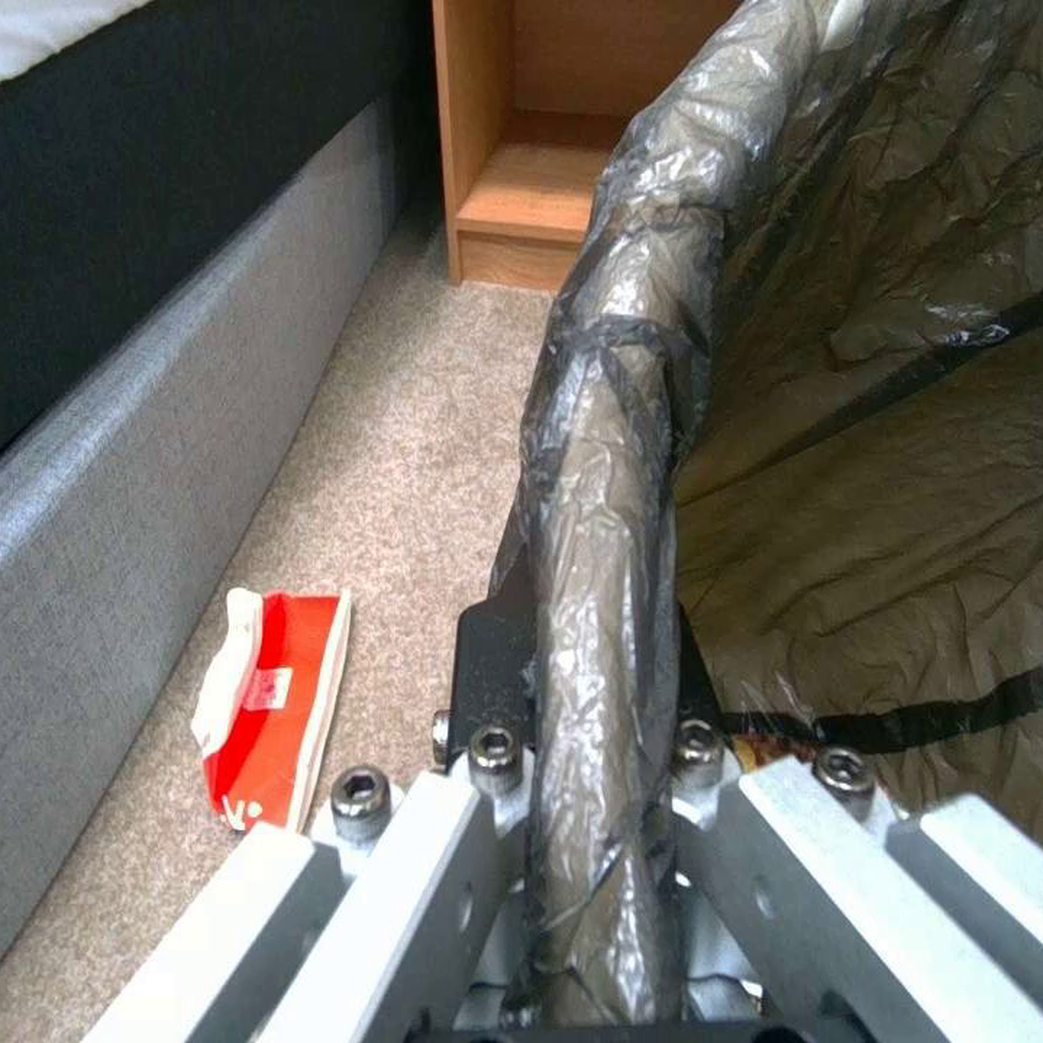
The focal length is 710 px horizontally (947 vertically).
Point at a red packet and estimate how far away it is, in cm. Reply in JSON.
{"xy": [271, 683], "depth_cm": 55.2}
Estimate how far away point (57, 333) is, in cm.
46.7
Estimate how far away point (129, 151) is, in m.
0.489
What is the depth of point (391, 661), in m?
0.577
